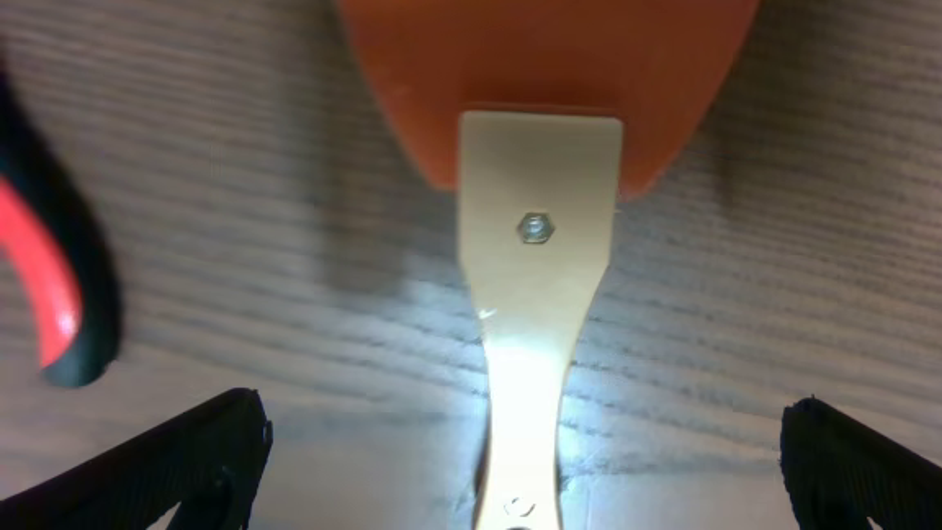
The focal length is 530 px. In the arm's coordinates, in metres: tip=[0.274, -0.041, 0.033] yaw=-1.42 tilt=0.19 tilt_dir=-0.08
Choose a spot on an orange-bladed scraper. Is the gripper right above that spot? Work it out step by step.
Orange-bladed scraper: pixel (547, 48)
Spot straight below the gripper: (518, 346)
Gap right in the picture ≈ 0.006 m
Gap up in the picture ≈ 0.066 m
Picture right, in the arm's axes = (cos(yaw), sin(yaw)) = (cos(-1.42), sin(-1.42)) = (0.150, -0.989)
Picture up, in the arm's axes = (-sin(yaw), cos(yaw)) = (0.989, 0.150)
Move = gap right · picture right + gap up · picture up = 0.006 · (0.150, -0.989) + 0.066 · (0.989, 0.150) = (0.066, 0.004) m
Target = tip + move = (0.274, -0.041) + (0.066, 0.004) = (0.340, -0.037) m
Length of the move = √(0.066² + 0.004²) = 0.066 m
Lined up (within 0.02 m)? 0.066 ≥ 0.02, so no
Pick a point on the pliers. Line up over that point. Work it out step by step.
Pliers: pixel (53, 241)
Spot straight below the gripper: (518, 346)
Gap right in the picture ≈ -0.106 m
Gap up in the picture ≈ 0.023 m
Picture right, in the arm's axes = (cos(yaw), sin(yaw)) = (cos(-1.42), sin(-1.42)) = (0.150, -0.989)
Picture up, in the arm's axes = (-sin(yaw), cos(yaw)) = (0.989, 0.150)
Move = gap right · picture right + gap up · picture up = -0.106 · (0.150, -0.989) + 0.023 · (0.989, 0.150) = (0.007, 0.108) m
Target = tip + move = (0.274, -0.041) + (0.007, 0.108) = (0.281, 0.067) m
Length of the move = √(0.007² + 0.108²) = 0.108 m
Lined up before moving (within 0.02 m)? 0.108 ≥ 0.02, so no
